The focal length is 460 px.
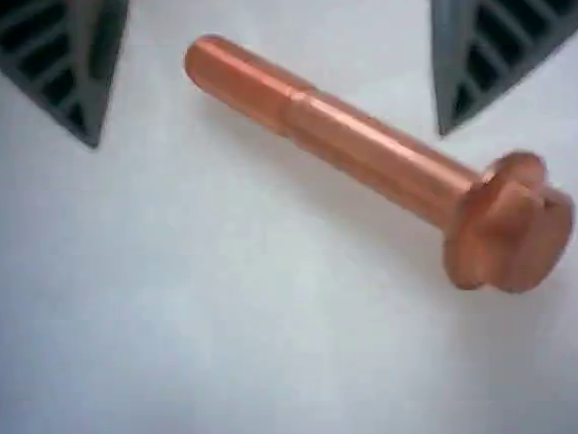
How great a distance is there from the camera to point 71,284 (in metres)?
0.171

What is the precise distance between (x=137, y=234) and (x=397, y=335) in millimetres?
116

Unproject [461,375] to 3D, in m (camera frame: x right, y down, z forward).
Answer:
(0.079, 0.072, 0.211)

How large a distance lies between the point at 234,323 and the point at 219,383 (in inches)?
1.19

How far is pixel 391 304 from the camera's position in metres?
0.192

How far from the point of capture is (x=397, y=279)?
18.8cm

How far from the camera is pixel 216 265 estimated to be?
17.6 centimetres

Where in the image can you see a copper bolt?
(377, 158)

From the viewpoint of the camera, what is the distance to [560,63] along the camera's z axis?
0.169m

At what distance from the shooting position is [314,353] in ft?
0.638

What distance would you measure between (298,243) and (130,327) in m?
0.075

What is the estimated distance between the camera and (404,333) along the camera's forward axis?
0.649 ft

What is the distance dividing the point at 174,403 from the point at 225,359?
0.101 ft

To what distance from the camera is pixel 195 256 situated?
0.174 meters

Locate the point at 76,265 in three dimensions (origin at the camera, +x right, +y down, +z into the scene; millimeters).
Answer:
(-80, 18, 169)
